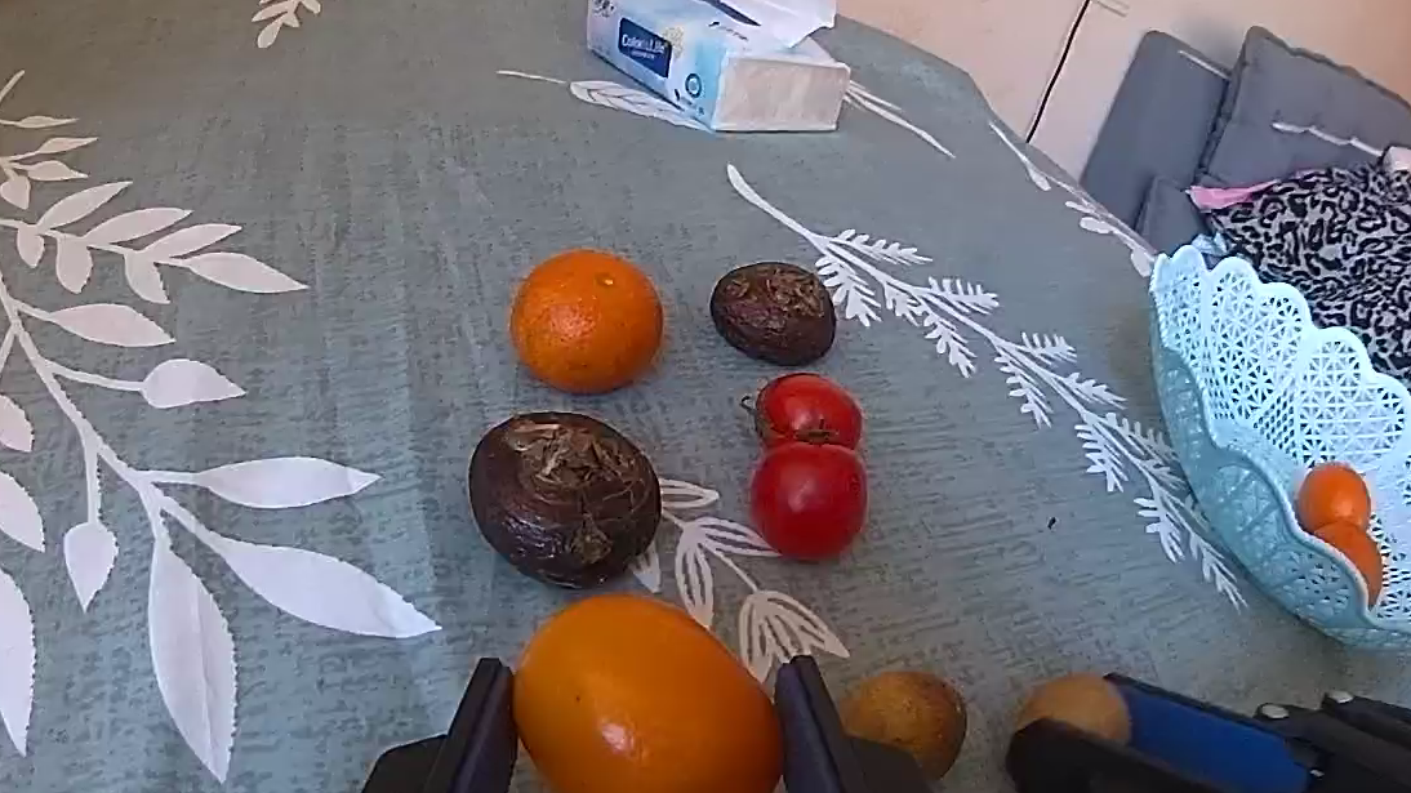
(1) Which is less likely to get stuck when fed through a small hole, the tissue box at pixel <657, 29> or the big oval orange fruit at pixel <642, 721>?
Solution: the big oval orange fruit
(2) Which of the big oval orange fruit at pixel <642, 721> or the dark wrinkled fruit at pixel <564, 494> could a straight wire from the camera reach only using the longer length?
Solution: the dark wrinkled fruit
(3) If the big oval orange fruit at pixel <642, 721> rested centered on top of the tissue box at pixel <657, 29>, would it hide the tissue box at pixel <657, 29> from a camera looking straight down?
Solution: no
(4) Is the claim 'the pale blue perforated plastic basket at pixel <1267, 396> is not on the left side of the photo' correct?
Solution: yes
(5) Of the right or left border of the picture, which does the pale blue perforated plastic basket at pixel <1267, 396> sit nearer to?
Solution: right
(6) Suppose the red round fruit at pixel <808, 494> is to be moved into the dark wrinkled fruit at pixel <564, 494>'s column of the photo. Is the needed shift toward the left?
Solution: yes
